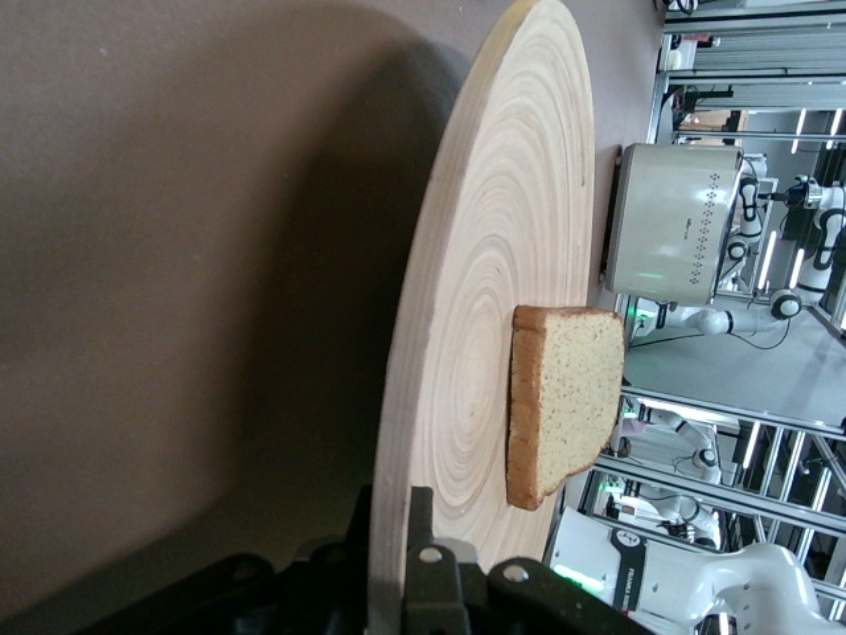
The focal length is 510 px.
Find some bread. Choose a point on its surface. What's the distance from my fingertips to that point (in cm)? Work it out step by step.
Where the fingertips would meet: pixel (394, 517), depth ≈ 16.4 cm
Bread: pixel (565, 349), depth ≈ 29.5 cm
Ahead = object depth − fingertip depth = 29.5 − 16.4 = 13.1 cm
Right of the fingertips ≈ 9.0 cm
Down from the fingertips ≈ -4.7 cm
Straight-line distance = √(ahead² + right² + down²) = √(13.1² + 9.0² + (-4.7)²) = 16.6 cm
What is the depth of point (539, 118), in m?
0.229
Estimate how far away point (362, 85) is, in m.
0.158
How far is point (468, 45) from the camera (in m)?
0.227
